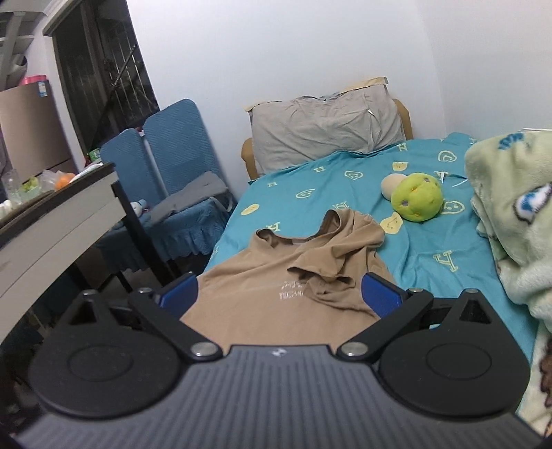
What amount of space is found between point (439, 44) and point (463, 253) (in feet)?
3.58

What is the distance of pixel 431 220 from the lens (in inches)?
20.07

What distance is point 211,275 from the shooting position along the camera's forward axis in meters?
0.54

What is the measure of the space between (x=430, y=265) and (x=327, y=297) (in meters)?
0.19

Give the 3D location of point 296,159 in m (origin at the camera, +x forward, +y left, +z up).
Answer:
(1.091, -0.068, 0.246)

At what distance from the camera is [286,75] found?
1184 mm

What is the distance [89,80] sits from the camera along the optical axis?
144.3 cm

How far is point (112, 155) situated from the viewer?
137.9 centimetres

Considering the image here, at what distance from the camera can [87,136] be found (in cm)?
168.1

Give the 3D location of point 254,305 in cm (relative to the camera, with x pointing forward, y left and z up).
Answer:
(43.0, 4.6, -15.6)

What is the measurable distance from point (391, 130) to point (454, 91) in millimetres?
428

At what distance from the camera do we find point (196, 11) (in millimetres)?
1070

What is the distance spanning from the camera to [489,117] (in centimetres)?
72.5

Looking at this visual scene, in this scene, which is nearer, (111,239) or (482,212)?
(482,212)

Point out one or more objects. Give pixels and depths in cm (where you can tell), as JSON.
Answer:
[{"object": "green plush toy", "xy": [417, 202], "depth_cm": 51.0}, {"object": "pale green fleece blanket", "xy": [514, 214]}]

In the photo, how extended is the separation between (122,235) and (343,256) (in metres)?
1.10

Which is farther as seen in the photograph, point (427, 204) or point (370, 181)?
point (370, 181)
